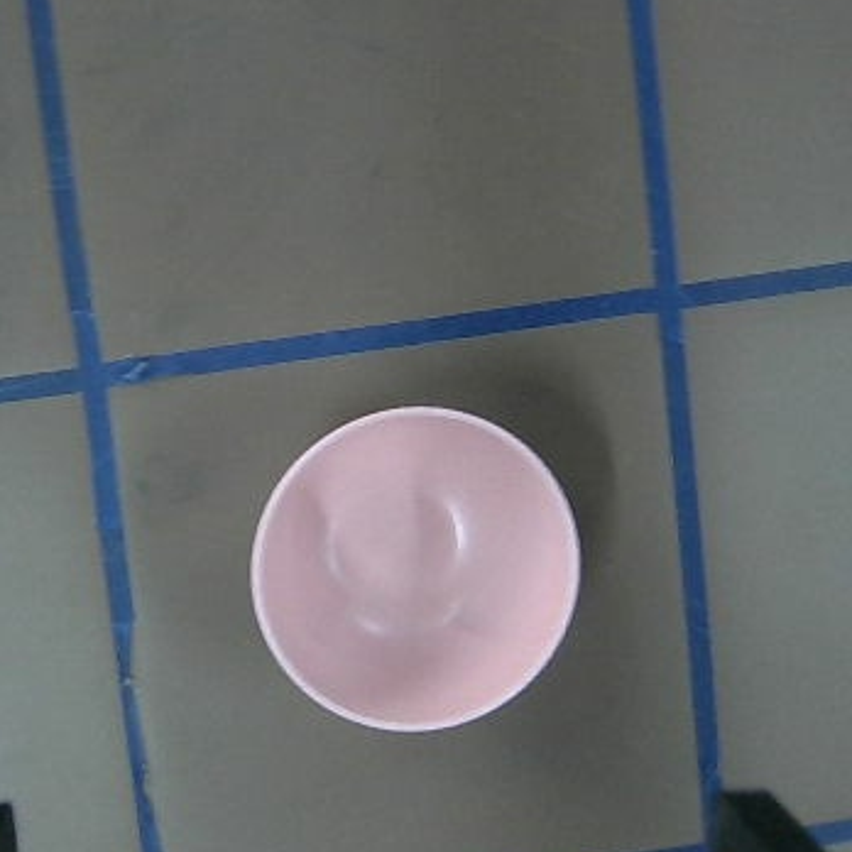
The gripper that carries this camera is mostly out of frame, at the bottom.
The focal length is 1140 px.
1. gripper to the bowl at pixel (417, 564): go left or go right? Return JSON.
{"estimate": "right"}
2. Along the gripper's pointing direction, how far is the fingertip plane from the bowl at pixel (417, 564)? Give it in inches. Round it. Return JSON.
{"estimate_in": 12}
